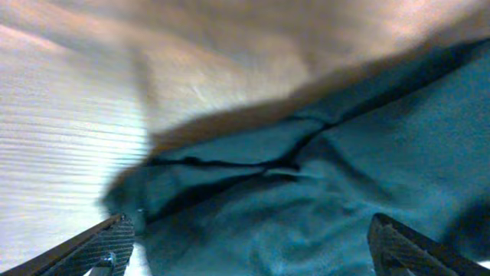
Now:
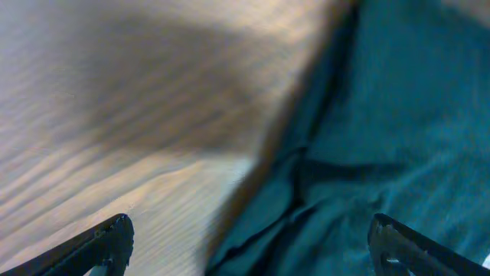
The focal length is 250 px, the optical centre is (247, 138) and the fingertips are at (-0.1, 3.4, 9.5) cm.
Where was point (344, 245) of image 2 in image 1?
[296, 224]
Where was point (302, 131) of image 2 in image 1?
[344, 107]
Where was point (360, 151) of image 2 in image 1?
[372, 162]
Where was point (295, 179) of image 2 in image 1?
[301, 143]
